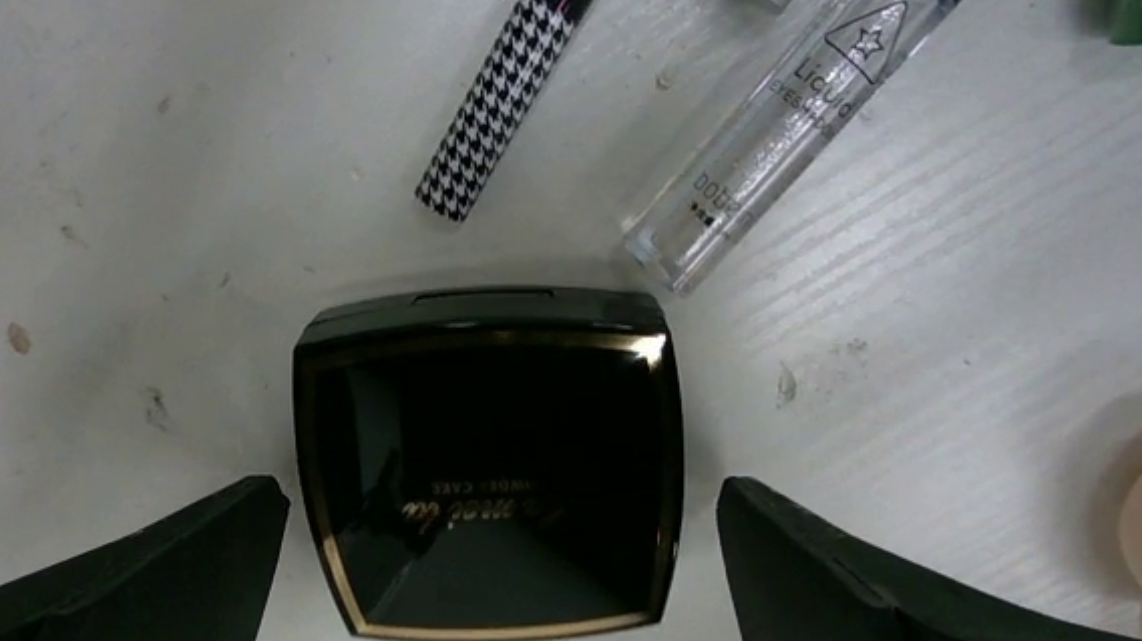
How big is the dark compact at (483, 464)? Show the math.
Actual size ~ 6.5 cm
Endpoints: (302, 475), (682, 454)
Size in pixels = sqrt((682 - 302)**2 + (475 - 454)**2) = 381 px
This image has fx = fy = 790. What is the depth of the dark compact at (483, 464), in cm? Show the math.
Distance = focal length * actual size / size in pixels = 790 * 6.5 / 381 = 13.5 cm
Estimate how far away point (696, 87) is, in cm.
12.5
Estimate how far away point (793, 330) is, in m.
0.143
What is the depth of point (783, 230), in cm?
13.5
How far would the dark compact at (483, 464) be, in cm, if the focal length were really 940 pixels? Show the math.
Distance = focal length * actual size / size in pixels = 940 * 6.5 / 381 = 16.0 cm
